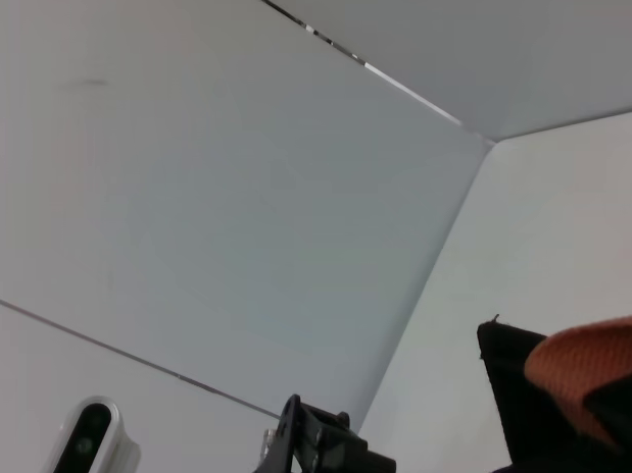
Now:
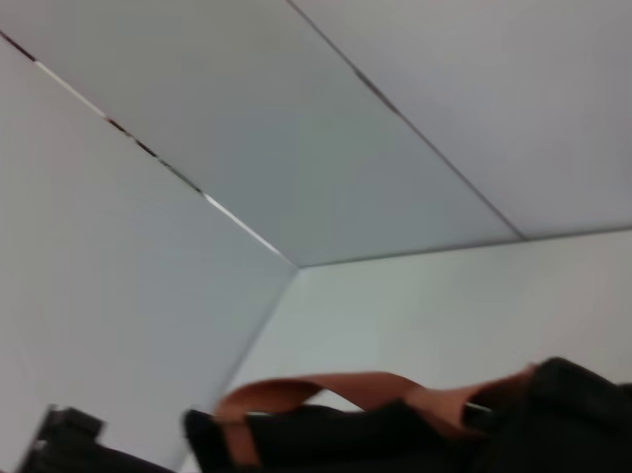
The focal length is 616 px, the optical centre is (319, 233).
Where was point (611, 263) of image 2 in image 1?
out of view
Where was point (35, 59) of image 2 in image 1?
out of view
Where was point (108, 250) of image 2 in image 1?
[283, 148]
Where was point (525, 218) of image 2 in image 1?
out of view
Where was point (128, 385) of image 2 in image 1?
[326, 289]
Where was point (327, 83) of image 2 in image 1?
out of view
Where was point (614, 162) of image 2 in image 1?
out of view
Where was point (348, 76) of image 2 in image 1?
out of view
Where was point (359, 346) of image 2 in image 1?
[603, 226]
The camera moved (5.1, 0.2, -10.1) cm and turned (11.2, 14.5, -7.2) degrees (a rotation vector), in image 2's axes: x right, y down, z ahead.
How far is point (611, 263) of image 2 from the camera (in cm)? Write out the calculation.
In image 1: out of view, so can't triangulate
Depth: about 47.5 cm
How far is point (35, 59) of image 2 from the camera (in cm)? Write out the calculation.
In image 1: out of view, so can't triangulate
Depth: about 72.5 cm
